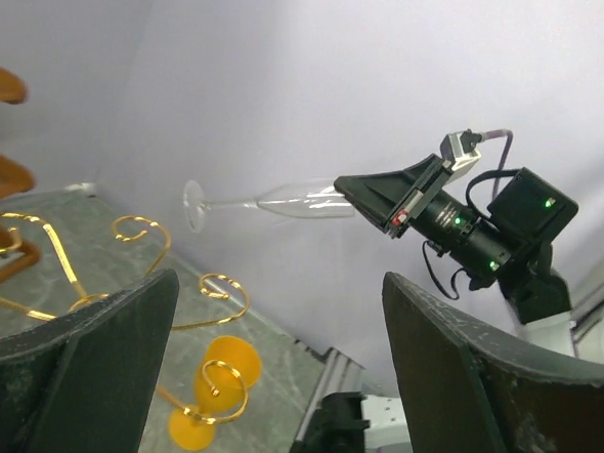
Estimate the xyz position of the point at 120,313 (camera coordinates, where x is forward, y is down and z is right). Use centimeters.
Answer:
(10.0, 2.2, -4.6)

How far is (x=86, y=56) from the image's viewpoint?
29.56 inches

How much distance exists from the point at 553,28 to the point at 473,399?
0.771 metres

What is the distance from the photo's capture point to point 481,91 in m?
0.700

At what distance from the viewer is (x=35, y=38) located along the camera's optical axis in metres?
0.646

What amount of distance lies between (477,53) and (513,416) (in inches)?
29.49

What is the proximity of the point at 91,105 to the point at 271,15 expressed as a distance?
421 mm

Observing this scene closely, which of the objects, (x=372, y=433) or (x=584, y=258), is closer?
(x=372, y=433)

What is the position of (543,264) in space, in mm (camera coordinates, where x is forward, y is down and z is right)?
(434, 41, 261)

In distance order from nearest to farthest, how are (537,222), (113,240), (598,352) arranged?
(537,222) → (598,352) → (113,240)

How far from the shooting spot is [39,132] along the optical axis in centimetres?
77.1

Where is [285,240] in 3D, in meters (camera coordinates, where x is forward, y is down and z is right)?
(0.879, 0.030, -0.037)

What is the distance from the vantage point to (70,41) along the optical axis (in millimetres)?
703

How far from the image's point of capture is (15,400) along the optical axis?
6.3cm

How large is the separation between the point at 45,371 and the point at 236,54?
0.809 meters

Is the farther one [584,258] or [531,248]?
[584,258]

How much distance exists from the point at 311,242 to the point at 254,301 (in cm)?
21.7

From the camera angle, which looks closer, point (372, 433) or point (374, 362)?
point (372, 433)

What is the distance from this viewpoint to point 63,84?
0.749 metres

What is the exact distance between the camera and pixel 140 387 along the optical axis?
0.371 feet

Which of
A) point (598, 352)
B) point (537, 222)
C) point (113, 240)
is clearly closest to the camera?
point (537, 222)

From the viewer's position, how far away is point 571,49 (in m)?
0.654

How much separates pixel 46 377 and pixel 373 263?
2.589 ft
